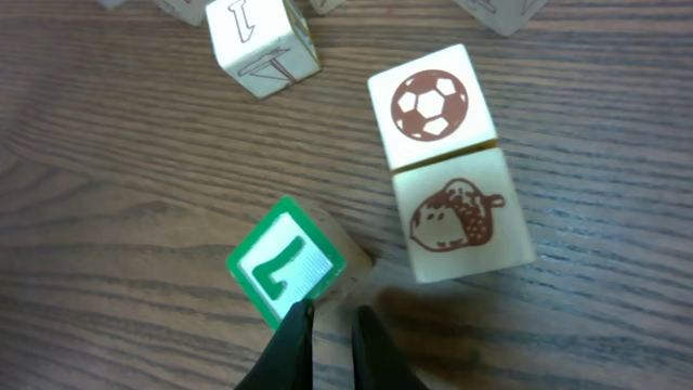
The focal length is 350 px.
Would a robot that believes the soccer-ball block located at (429, 99) is further right than the green-edged cube located at (297, 260) in this view be mistaken?
No.
If the arm picks up the green-edged cube located at (297, 260) and sets it down on the soccer-ball block located at (429, 99), is its sideways motion in the image leftward?
No.
If detections are sorted by top-left-origin y in descending order, which comes first, the green-edged cube located at (297, 260) or the soccer-ball block located at (429, 99)?
The green-edged cube.
